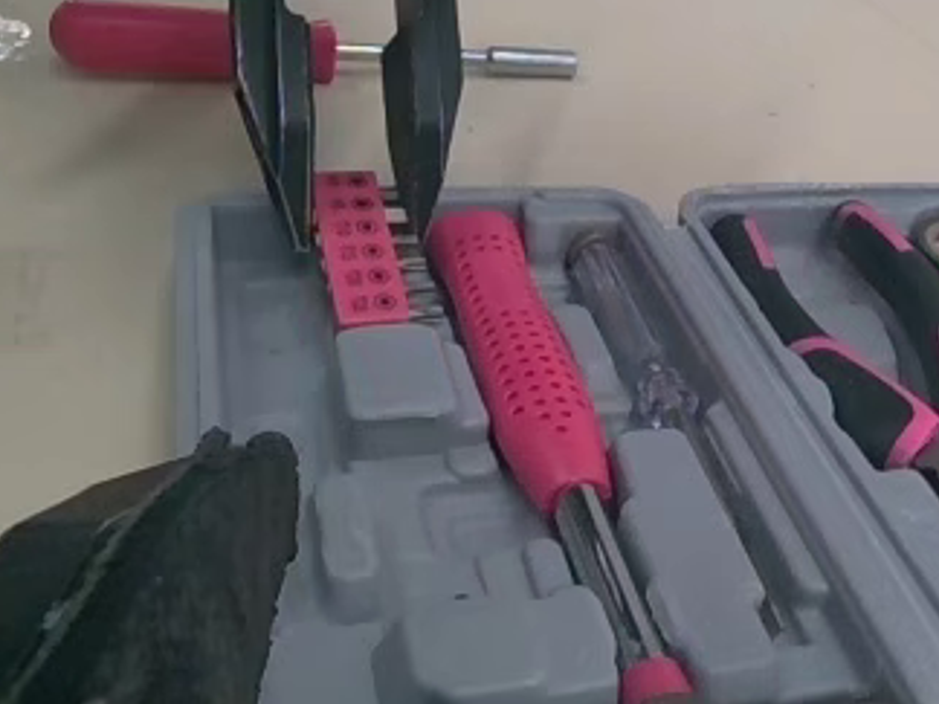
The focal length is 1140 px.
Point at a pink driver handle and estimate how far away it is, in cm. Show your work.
Location: (531, 380)
Edge pixels: (477, 376), (567, 343)
Span in the image = √((567 - 477)² + (376 - 343)²) = 96 px
True span ≈ 2.1 cm
Depth = focal length × true span / span in the image = 1140 × 2.1 / 96 = 24.9 cm
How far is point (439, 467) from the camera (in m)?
0.23
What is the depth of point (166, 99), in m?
0.36
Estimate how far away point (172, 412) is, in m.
0.24
